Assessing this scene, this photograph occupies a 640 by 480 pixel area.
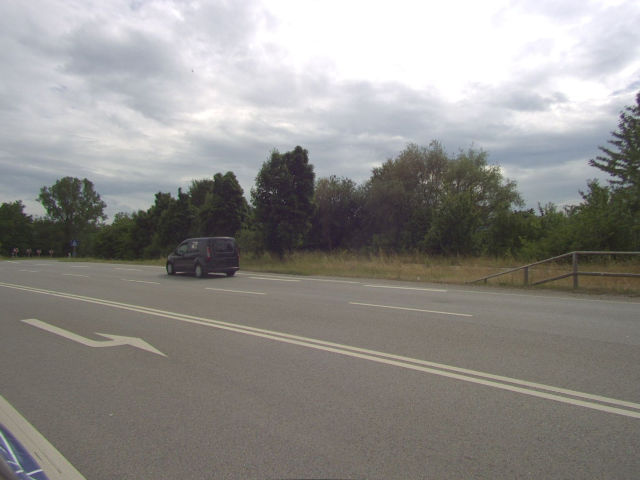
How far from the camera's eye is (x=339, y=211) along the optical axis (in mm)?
37836

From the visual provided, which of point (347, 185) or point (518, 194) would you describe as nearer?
point (518, 194)

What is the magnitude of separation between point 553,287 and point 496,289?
4.95 feet

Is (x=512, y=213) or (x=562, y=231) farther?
(x=512, y=213)

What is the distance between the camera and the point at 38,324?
754 cm

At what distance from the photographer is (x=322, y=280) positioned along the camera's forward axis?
1668 centimetres

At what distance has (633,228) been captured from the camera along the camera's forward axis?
19148 mm

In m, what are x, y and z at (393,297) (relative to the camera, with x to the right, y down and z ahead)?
(1.98, 1.52, 10.81)

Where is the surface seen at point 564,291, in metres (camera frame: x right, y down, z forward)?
(6.77, 1.37, 11.08)

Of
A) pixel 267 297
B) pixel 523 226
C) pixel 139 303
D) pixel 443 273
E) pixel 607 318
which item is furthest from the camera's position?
pixel 523 226

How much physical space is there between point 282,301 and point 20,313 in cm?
598

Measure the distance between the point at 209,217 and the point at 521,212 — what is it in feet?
87.0

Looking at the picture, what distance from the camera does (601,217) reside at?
21573 mm

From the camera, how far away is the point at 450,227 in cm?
2722

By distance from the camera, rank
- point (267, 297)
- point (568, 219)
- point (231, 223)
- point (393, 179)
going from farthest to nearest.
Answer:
point (231, 223)
point (393, 179)
point (568, 219)
point (267, 297)

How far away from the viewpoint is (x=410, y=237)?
30.9 metres

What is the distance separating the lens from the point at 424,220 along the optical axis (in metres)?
31.4

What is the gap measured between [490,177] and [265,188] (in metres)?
18.5

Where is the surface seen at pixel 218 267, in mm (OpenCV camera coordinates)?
(-4187, 1091, 16389)

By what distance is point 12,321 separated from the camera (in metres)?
7.98

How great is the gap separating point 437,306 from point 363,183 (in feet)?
99.5

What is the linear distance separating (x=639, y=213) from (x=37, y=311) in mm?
28046

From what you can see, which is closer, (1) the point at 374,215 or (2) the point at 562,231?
(2) the point at 562,231
